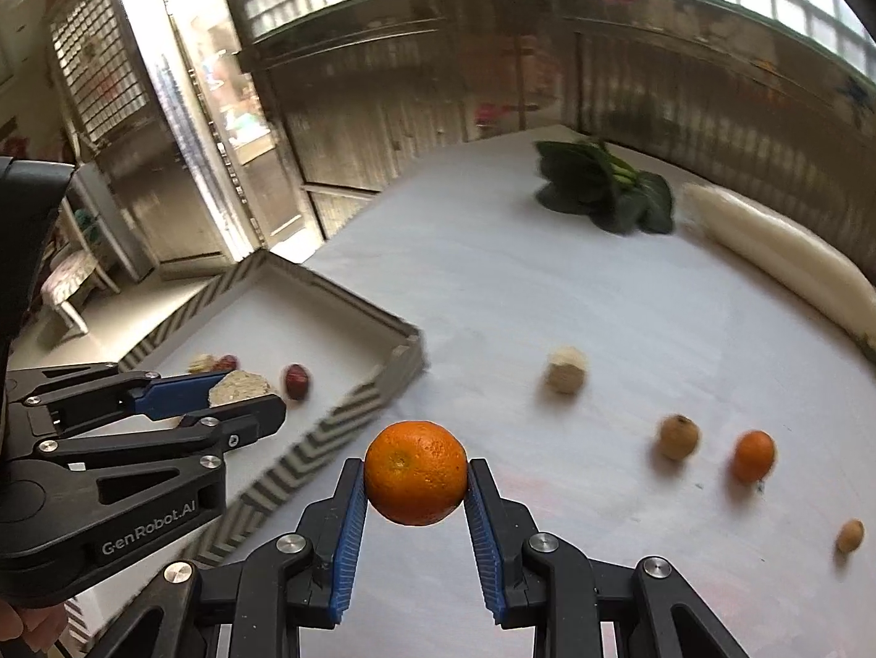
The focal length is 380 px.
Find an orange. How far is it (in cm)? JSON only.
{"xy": [413, 464], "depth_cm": 10.6}
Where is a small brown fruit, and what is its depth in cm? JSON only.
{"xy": [678, 433], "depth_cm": 17.4}
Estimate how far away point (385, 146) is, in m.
0.76
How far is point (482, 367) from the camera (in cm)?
25.4
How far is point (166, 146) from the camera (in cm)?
129.1
